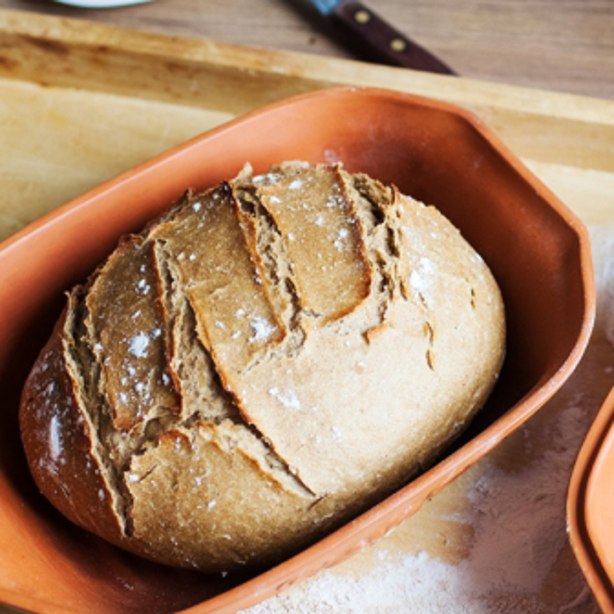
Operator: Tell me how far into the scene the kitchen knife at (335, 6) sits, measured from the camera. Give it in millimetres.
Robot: 875 mm
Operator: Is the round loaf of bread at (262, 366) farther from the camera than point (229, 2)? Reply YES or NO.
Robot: NO
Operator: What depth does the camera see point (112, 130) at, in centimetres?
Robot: 82.4 cm
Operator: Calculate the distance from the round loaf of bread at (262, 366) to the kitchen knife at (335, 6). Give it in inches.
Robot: 11.7 in
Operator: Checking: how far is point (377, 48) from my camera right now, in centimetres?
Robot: 85.4 cm
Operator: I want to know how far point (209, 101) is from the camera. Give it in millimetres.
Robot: 829 mm
